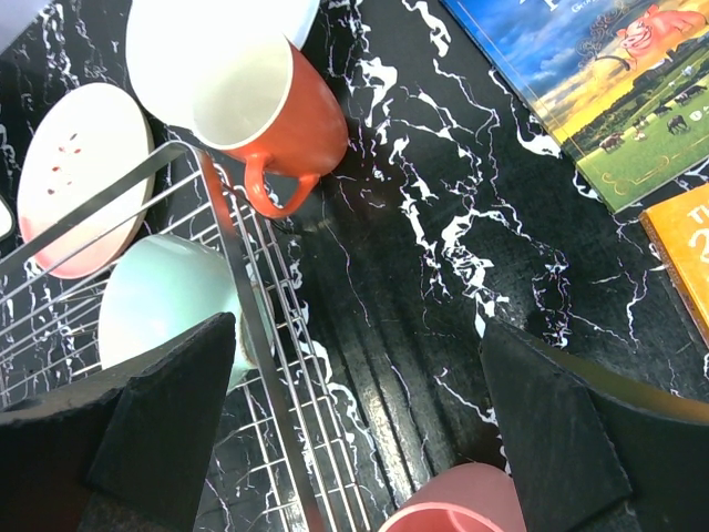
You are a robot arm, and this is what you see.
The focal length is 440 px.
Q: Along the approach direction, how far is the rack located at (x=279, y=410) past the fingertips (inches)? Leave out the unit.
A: 0.2
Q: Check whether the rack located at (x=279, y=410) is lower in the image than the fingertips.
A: Yep
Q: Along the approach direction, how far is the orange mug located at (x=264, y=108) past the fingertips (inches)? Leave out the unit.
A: 7.8
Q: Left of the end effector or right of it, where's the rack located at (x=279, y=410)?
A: left
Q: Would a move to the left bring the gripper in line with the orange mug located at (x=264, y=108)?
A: Yep
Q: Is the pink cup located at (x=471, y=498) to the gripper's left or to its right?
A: right
